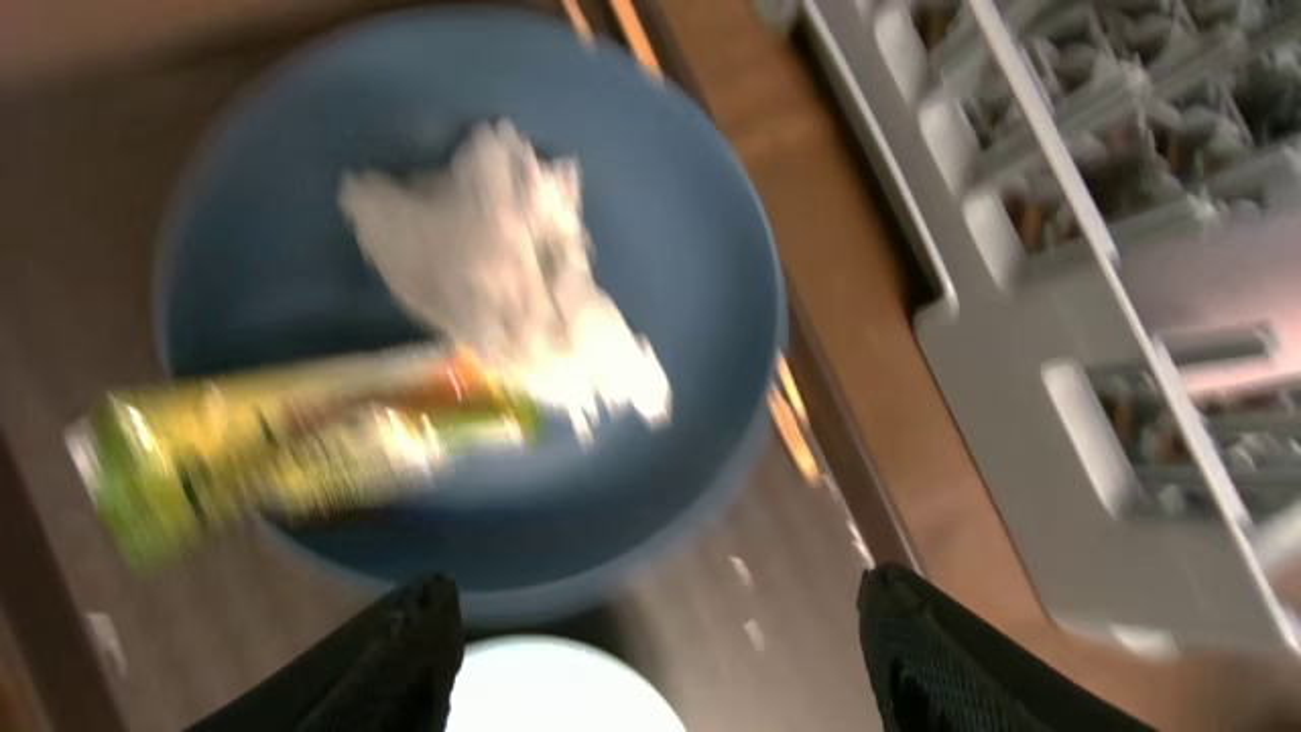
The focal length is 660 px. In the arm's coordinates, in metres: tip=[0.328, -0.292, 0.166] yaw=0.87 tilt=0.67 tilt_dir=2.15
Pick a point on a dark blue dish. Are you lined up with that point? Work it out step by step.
Dark blue dish: at (539, 521)
Going straight down, the gripper lands at: (561, 533)
Offset right in the image: about -0.007 m
Offset up in the image: about 0.003 m
Image right, in the arm's axes = (cos(yaw), sin(yaw)) = (cos(0.87), sin(0.87)) = (0.645, 0.764)
Image up, in the arm's axes = (-sin(yaw), cos(yaw)) = (-0.764, 0.645)
Move = offset right * image right + offset up * image up = -0.007 * (0.645, 0.764) + 0.003 * (-0.764, 0.645) = (-0.007, -0.003) m
Goal = tip + move = (0.328, -0.292) + (-0.007, -0.003) = (0.321, -0.295) m
Distance to move = sqrt((-0.007)^2 + (-0.003)^2) = 0.008 m
Lined up (within 0.02 m)? 0.008 < 0.02, so yes
